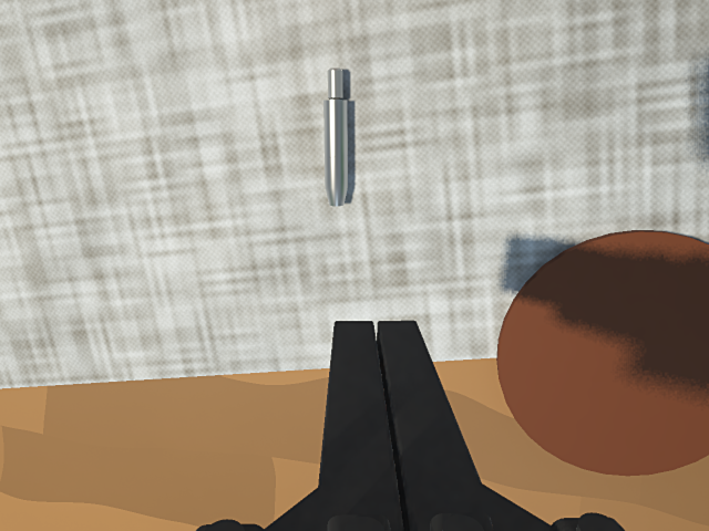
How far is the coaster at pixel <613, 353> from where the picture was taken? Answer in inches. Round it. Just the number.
8
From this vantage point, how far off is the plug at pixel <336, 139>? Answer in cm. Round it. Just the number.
20
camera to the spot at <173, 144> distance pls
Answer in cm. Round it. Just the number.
21
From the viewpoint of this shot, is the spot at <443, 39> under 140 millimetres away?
No
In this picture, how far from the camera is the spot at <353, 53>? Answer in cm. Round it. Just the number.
20
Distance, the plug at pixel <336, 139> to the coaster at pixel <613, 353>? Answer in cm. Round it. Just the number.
13
